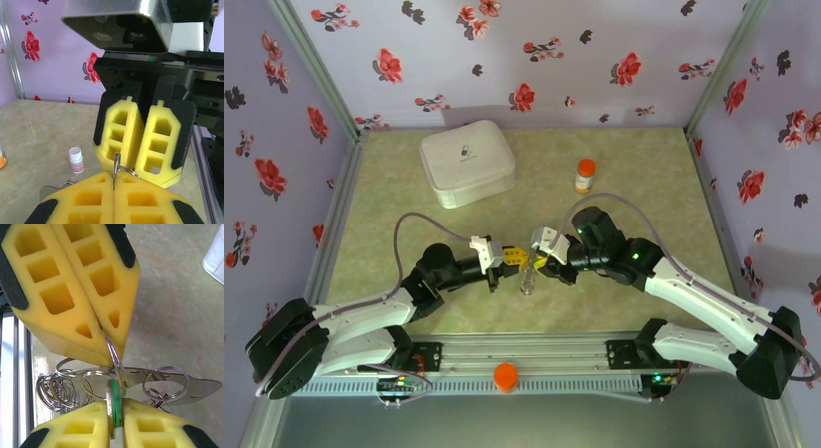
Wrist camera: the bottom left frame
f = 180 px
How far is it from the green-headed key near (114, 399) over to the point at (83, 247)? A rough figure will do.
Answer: 6 cm
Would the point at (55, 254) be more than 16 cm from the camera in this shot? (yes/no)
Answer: no
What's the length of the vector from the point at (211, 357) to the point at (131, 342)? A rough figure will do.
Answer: 14 cm
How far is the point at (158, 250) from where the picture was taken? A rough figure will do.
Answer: 42 cm
